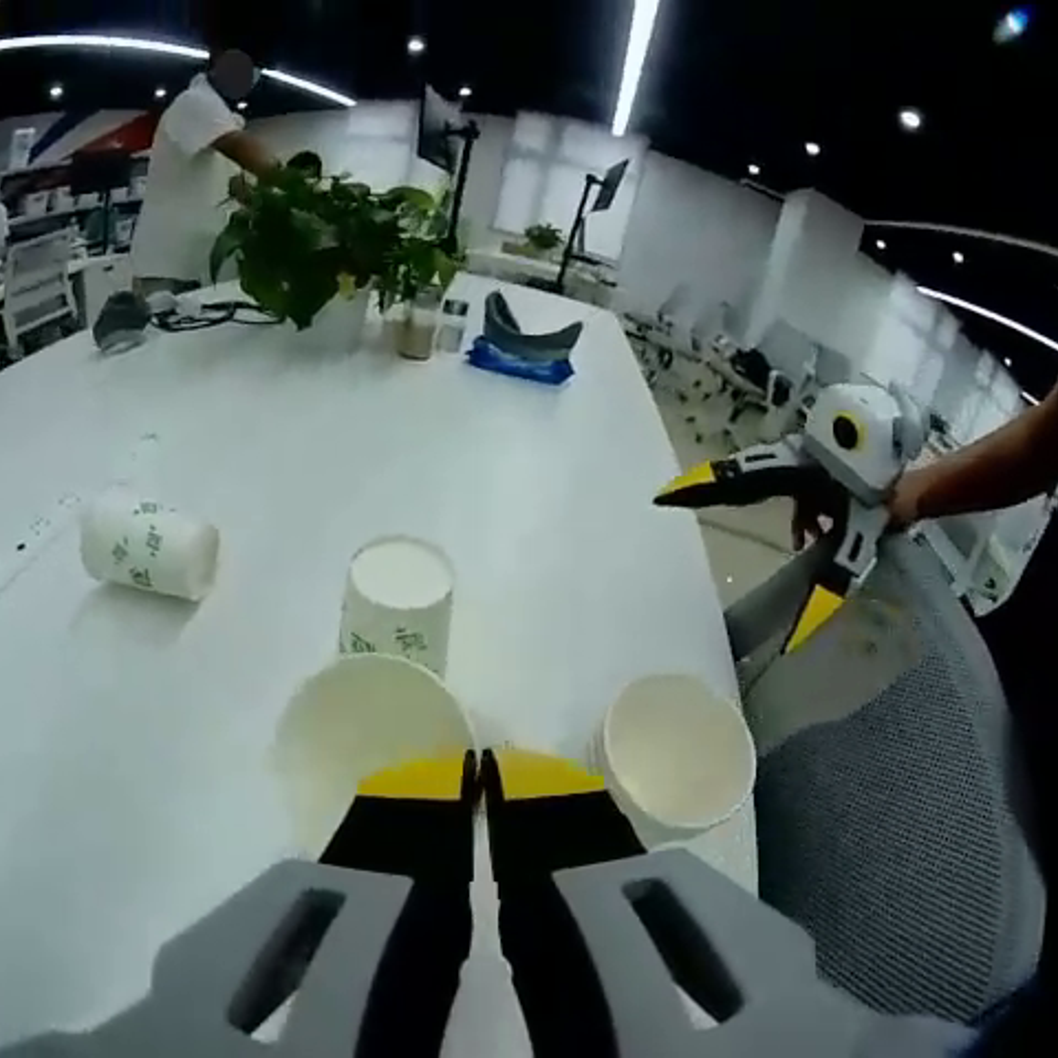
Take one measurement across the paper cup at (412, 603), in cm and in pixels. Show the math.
True span ≈ 5.0 cm
Edge pixels: (347, 593), (449, 610)
Apparent span = √((449 − 347)² + (610 − 593)²) = 103 px
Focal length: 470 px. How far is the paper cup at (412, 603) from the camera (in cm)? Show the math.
Distance = focal length × true span ÷ apparent span = 470 × 5.0 ÷ 103 = 22.8 cm
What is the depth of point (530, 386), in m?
0.722
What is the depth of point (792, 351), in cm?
255.2
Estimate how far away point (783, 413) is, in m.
2.721
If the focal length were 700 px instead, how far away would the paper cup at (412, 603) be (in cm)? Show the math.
Distance = focal length × true span ÷ apparent span = 700 × 5.0 ÷ 103 = 34.0 cm
